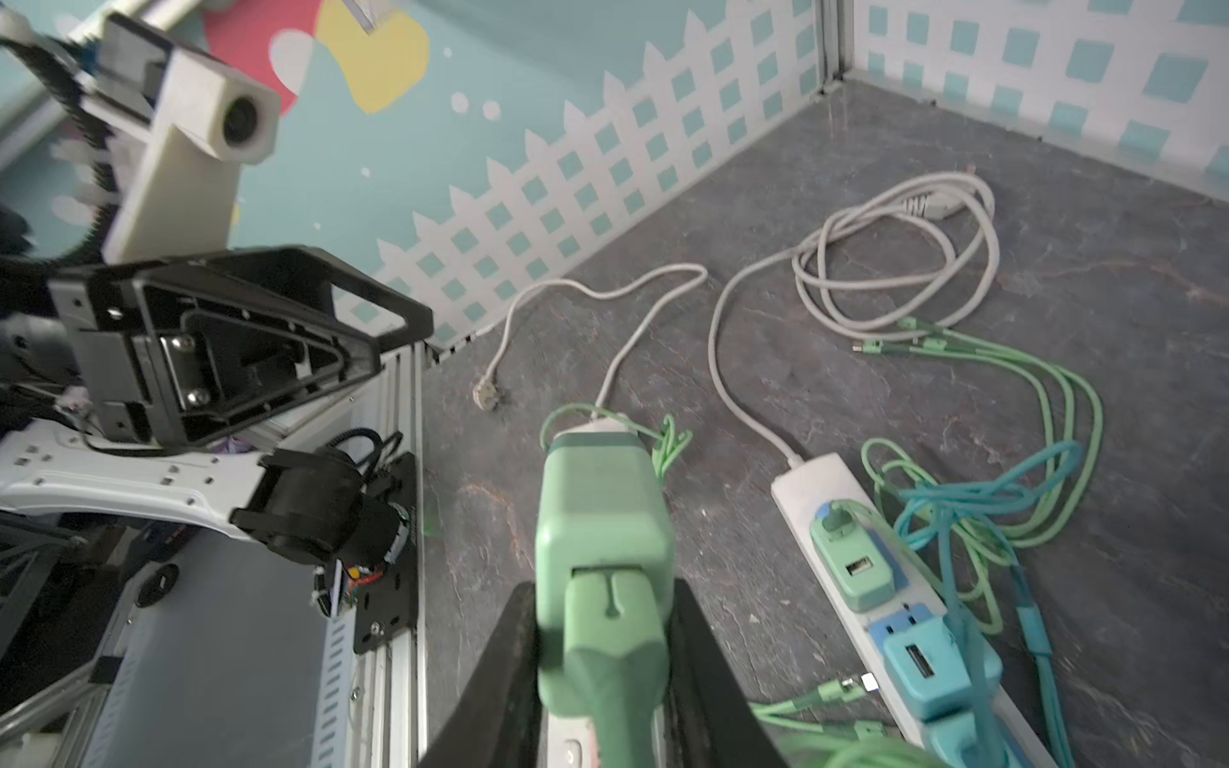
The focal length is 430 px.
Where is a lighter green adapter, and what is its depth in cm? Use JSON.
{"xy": [859, 569], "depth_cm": 22.2}
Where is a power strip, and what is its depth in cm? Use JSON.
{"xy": [821, 481], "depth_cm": 29.4}
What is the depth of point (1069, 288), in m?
0.32
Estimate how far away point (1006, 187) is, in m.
0.38
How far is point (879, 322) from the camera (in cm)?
34.5
